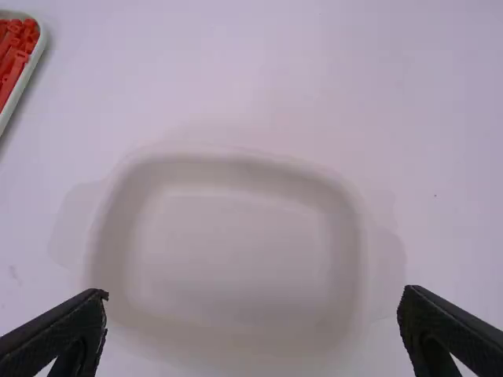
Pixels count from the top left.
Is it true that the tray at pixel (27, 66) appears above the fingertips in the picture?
Yes.
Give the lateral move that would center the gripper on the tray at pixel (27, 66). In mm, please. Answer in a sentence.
To line the gripper up with the tray at pixel (27, 66), it needs to move 210 millimeters to the left.
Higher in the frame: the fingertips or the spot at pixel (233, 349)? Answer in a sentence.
The fingertips are higher in the frame.
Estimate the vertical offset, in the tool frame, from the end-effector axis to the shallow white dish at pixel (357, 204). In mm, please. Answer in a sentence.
The gripper's vertical error to the shallow white dish at pixel (357, 204), expressed in its own frame, is 31 millimeters down.
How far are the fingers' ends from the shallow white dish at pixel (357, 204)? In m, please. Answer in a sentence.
The Euclidean distance from the gripper fingertips to the shallow white dish at pixel (357, 204) is 0.148 meters.
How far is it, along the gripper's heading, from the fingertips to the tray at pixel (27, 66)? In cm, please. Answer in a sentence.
Along the tool axis, the tray at pixel (27, 66) sits beyond the tool tip by 23.5 centimeters.
